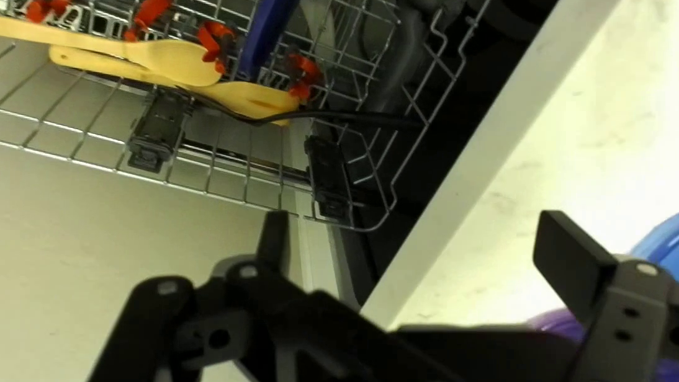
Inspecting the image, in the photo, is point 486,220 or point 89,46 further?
point 89,46

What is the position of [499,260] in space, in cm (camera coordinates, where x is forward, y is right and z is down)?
(28.2, 9.8, 4.2)

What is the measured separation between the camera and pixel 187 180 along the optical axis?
0.55m

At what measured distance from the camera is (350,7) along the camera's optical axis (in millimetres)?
584

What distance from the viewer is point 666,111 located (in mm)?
235

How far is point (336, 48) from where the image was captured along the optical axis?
2.010ft

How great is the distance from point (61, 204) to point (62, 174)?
54mm

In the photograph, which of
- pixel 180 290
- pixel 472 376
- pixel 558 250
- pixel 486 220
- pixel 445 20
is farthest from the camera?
pixel 445 20

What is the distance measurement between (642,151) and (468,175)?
90 millimetres

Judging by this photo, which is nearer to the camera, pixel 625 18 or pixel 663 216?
pixel 625 18

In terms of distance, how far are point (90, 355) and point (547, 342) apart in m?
0.45

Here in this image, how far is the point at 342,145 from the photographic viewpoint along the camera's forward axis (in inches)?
26.78

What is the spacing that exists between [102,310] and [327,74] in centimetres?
39.1

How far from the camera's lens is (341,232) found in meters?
0.57

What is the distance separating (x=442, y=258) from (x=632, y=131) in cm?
12.0

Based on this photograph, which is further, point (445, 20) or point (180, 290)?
point (445, 20)

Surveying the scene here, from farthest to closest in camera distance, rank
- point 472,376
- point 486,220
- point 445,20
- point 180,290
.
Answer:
1. point 445,20
2. point 486,220
3. point 180,290
4. point 472,376

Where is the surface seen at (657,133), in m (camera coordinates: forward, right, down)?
(0.242, 0.167, -0.031)

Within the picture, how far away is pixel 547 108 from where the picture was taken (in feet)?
0.74

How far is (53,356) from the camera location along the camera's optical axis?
1.347ft

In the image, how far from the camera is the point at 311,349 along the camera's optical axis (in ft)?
0.28

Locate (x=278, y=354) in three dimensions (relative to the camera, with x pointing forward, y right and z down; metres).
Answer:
(0.098, -0.013, 0.035)

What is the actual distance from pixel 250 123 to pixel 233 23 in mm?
120
